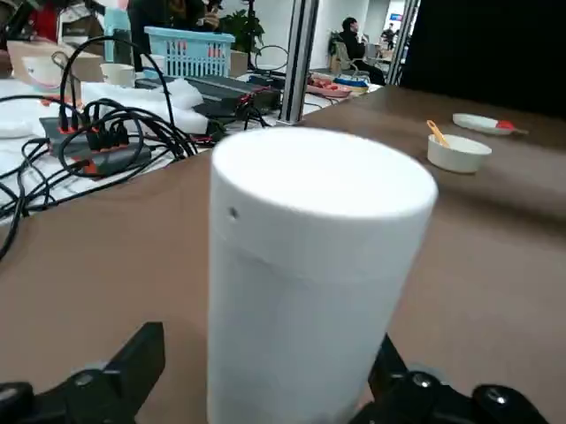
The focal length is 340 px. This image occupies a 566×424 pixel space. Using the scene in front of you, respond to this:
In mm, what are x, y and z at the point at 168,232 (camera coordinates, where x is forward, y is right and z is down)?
(366, -124, 17)

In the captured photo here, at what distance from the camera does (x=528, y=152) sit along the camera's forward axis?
0.870 metres

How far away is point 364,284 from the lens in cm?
7.8

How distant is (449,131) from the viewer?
0.985 m

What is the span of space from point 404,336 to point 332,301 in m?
0.228

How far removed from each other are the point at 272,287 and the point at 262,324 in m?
0.013

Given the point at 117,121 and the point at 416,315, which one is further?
the point at 117,121

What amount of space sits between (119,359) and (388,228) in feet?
0.309

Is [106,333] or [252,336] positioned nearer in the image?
[252,336]

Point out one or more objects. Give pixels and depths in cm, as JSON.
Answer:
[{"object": "pot", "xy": [309, 265], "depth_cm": 7.3}]

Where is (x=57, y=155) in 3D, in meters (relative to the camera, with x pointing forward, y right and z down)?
(0.504, -0.337, -0.092)

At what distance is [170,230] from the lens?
37.1cm

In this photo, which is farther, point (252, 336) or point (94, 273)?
point (94, 273)

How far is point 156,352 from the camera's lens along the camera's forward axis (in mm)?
132

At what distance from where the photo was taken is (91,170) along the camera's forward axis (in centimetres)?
45.3

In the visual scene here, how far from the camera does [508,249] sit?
0.419m

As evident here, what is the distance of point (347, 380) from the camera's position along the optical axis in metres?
0.099

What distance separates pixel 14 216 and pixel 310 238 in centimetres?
39.0
